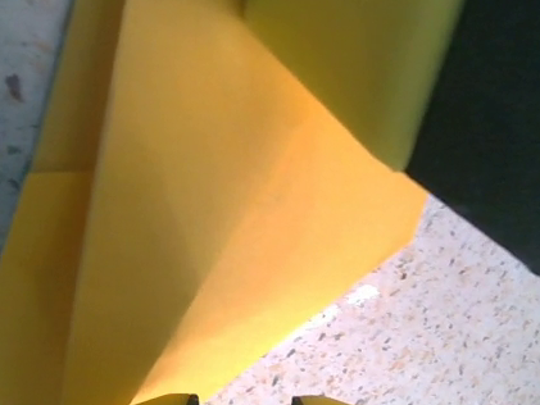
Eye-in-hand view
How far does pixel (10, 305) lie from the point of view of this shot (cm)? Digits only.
7.5
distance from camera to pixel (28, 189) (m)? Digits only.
0.071
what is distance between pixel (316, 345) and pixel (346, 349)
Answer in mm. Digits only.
14
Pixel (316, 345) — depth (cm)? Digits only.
12.8
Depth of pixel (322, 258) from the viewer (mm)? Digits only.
117
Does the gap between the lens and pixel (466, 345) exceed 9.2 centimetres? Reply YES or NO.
YES
